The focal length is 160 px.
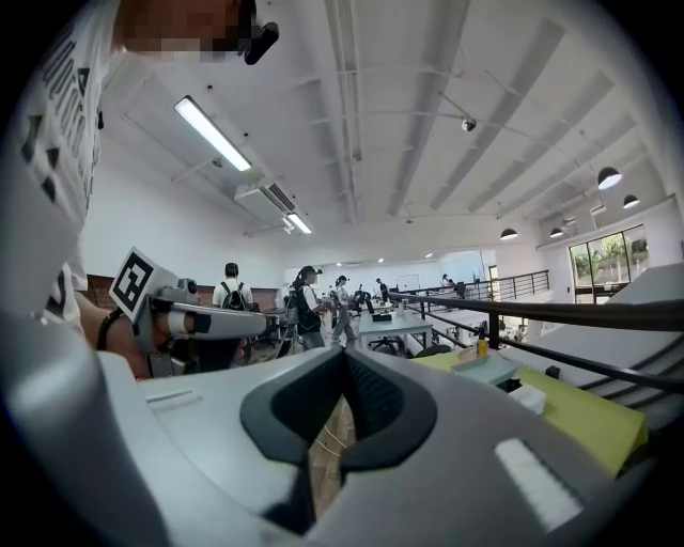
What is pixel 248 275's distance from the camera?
12.974ft

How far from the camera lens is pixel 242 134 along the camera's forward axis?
5.835ft

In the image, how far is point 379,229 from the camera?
538.2cm

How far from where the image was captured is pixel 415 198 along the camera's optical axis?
4.54m

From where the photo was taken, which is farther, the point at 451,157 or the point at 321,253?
the point at 321,253

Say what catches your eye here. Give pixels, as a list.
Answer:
- pan (486,369)

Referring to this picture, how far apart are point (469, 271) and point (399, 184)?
4.55 m

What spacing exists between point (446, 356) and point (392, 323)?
1.11 meters

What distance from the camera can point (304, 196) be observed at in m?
3.69

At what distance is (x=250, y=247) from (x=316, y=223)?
2.22 meters

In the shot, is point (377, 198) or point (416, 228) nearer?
point (377, 198)

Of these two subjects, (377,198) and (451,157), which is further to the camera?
(377,198)

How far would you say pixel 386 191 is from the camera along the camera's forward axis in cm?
405.8

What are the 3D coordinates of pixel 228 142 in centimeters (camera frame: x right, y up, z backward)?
(-135.1, 141.2, -134.2)

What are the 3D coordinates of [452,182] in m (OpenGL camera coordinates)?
(2.979, 2.316, -3.734)

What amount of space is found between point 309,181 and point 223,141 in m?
2.05

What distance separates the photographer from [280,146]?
2.23m

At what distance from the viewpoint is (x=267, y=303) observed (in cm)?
459.8
